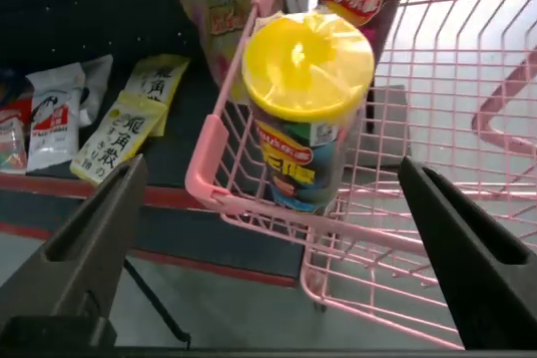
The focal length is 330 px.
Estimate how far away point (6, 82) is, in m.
0.811
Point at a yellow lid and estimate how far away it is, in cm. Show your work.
Position in the image: (309, 58)
Edges: (242, 67), (373, 67)
Apparent size = 373 - 242 = 131 px
True size: about 6.8 cm
Distance from the camera = focal length * true size / apparent size = 330 * 6.8 / 131 = 17.1 cm
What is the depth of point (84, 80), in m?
0.681
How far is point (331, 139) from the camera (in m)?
0.190
